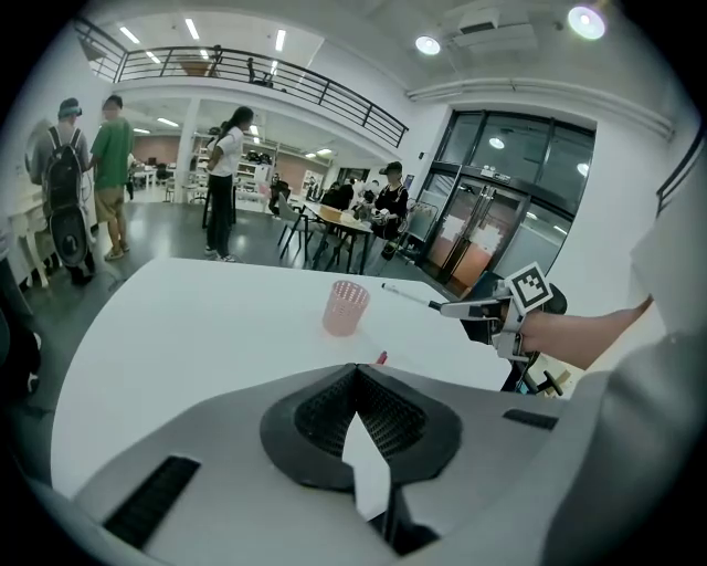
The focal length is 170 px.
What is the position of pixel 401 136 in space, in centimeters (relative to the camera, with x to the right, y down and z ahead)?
(141.7, -442.7, 403.8)

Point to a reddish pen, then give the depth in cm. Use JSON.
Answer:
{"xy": [382, 358], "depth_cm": 34.1}

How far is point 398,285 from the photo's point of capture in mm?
737

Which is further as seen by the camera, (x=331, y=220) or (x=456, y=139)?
(x=456, y=139)

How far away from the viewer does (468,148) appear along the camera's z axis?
2908 mm

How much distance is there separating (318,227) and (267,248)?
79.7 centimetres

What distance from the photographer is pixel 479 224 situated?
2893 millimetres

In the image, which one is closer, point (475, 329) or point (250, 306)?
point (475, 329)

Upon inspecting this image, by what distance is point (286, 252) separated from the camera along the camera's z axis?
7.559 feet

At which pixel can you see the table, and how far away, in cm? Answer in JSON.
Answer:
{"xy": [200, 320], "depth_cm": 25.0}

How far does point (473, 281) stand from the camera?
3.018 metres

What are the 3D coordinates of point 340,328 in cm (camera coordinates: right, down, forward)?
(-3.1, 10.2, 35.2)

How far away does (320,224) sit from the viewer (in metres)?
2.448

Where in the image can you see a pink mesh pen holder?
[346,305]

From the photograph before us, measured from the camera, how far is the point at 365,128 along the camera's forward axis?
3.405 m

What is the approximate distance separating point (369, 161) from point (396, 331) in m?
5.877

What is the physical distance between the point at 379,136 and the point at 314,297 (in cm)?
523.3

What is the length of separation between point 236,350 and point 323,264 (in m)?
2.121

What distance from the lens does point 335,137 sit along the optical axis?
11.682 ft

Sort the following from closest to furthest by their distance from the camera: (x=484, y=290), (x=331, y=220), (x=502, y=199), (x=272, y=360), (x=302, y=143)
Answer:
1. (x=272, y=360)
2. (x=484, y=290)
3. (x=331, y=220)
4. (x=502, y=199)
5. (x=302, y=143)
